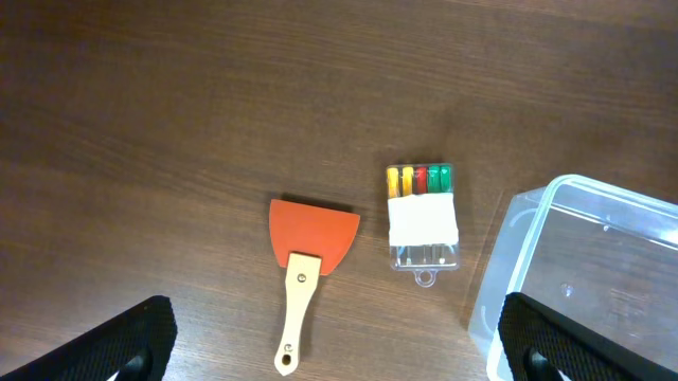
Straight-line distance, the point at (393,255) to the point at (109,283) (m)? Leave out the unit.
Answer:
0.327
The point at (393,255) is how far from the camera (m)? Leave out the unit.
Answer:
0.355
I want to know how far the point at (82,143) is from the point at (154,272). Report lengths in m. Leave out the unit.
Answer:
0.181
Is the camera more than 0.2 metres away from the point at (432,124)? Answer yes or no.
Answer:
Yes.
What depth does the camera see the point at (222,140) at (m)? Leave out the unit.
Answer:
0.398
